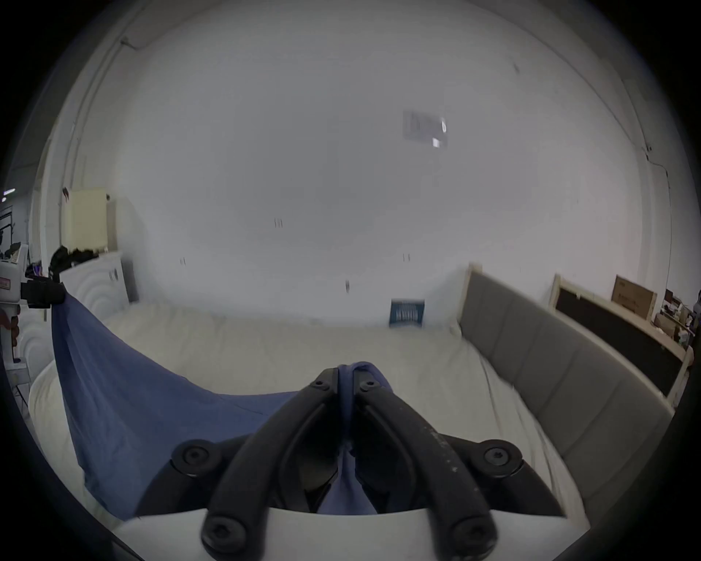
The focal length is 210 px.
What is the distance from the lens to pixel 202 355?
0.621 m

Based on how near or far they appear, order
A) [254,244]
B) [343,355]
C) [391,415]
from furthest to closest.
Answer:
1. [254,244]
2. [343,355]
3. [391,415]

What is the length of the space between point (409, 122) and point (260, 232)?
891mm

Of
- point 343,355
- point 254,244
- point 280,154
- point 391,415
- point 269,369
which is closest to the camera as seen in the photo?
point 391,415

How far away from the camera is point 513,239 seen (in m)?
0.915

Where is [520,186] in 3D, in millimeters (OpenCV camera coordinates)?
(954, -531, 829)

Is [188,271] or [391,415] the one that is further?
[188,271]

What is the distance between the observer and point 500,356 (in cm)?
57.3

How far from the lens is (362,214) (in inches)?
35.45

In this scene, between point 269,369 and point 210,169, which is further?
point 210,169

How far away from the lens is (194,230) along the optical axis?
907mm

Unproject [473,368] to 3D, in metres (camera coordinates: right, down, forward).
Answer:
(0.442, 0.315, 0.619)

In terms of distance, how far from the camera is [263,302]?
1015 mm

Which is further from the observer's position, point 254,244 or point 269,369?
point 254,244

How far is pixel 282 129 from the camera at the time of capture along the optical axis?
30.55 inches

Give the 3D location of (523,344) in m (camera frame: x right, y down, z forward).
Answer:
(0.536, 0.196, 0.477)

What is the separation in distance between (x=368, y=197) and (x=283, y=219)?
1.317 feet

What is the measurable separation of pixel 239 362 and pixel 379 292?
2.258ft

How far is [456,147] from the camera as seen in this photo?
2.606 ft

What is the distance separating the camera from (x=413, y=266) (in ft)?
3.165

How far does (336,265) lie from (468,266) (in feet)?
2.218

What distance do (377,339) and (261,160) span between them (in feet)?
3.236

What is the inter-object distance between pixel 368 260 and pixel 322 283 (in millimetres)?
243
